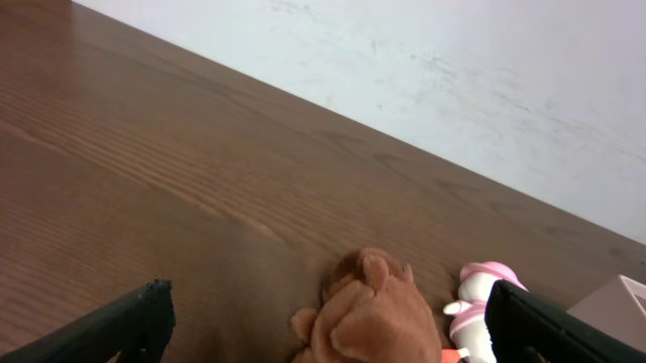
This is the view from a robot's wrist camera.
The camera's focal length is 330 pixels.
Of the point at (72, 103) and the point at (615, 316), the camera is closer to the point at (615, 316).
From the lens, the point at (571, 80) is about 50.6 cm away.
Depth-wise, of the point at (225, 240) and the point at (64, 52), the nearer is the point at (225, 240).
Looking through the camera, the point at (220, 197) is about 33.3 cm away.
The camera is separated from the point at (566, 57) by 49.2 cm.
Measured in 3D, the distance from the point at (220, 197) to the point at (225, 240) is 5.7 cm.
The distance of the point at (566, 57) from the point at (64, 52) is about 72.0 cm.
